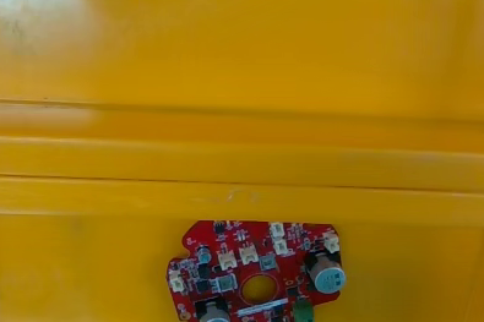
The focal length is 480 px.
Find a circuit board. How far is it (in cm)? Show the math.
Position in the image: (256, 282)
Edge pixels: (168, 282), (344, 282)
Span in pixels = 344 - 168 = 176 px
Real span ~ 9.0 cm
Distance from the camera = focal length * real span / span in pixels = 480 * 9.0 / 176 = 24.5 cm
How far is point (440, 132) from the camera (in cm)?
22.5
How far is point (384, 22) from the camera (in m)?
0.228
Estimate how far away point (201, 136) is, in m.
0.190
